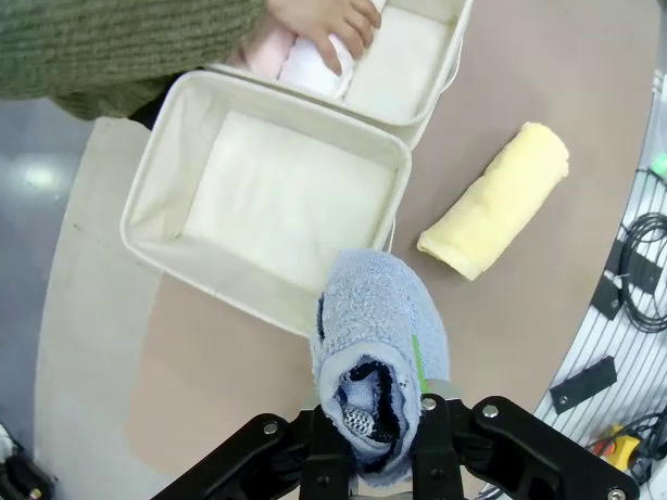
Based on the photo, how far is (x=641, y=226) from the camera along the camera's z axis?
597mm

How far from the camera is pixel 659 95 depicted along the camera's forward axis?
57.8 cm

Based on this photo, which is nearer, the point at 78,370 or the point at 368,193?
the point at 368,193

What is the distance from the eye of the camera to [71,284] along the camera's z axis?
1554mm

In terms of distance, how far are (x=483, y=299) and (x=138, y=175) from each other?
0.47 metres

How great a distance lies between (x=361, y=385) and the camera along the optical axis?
0.10m

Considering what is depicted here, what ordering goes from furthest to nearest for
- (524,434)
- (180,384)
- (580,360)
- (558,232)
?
(580,360), (180,384), (558,232), (524,434)

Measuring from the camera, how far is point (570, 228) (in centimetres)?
48.7

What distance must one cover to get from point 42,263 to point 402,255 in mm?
1878

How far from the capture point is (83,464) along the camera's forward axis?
163.9 centimetres

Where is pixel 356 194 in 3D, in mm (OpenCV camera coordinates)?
(31, -73, 512)

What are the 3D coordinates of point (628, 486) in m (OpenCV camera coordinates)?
(0.069, 0.056, 0.061)

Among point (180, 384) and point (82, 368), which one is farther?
point (82, 368)

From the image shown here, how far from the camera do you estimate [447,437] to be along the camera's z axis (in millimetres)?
88

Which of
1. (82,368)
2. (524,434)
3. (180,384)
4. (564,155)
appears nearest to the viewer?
(524,434)

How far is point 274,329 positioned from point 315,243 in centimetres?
13.6

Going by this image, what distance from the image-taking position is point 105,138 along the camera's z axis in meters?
1.50

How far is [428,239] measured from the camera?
17.62 inches

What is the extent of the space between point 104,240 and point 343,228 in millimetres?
1417

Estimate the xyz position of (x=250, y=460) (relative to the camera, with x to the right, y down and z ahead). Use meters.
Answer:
(-0.021, 0.054, 0.090)

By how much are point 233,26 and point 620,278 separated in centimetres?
73.8

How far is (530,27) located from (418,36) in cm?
18.0

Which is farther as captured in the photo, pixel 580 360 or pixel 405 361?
pixel 580 360
